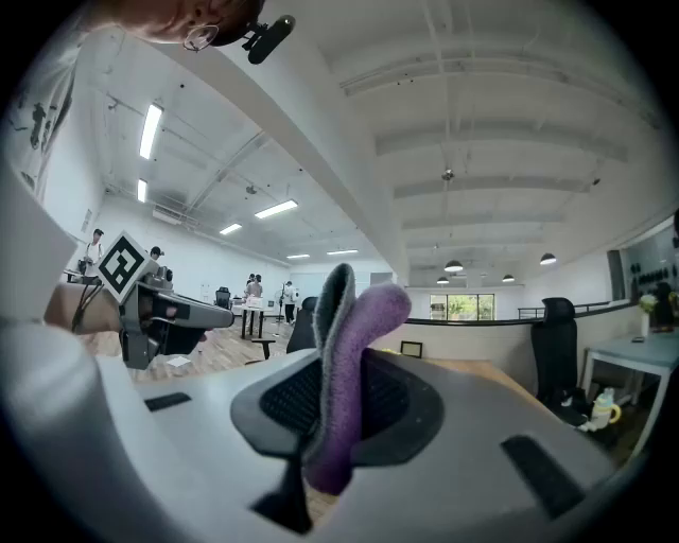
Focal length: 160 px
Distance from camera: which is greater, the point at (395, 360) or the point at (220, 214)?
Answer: The point at (220, 214)
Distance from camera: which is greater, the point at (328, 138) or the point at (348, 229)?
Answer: The point at (348, 229)
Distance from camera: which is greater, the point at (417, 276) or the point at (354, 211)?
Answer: The point at (417, 276)
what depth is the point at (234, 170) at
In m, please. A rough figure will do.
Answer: About 2.7 metres
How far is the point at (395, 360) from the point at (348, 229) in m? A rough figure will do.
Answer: About 5.4 metres
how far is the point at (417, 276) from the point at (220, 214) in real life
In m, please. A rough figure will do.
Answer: About 7.6 metres
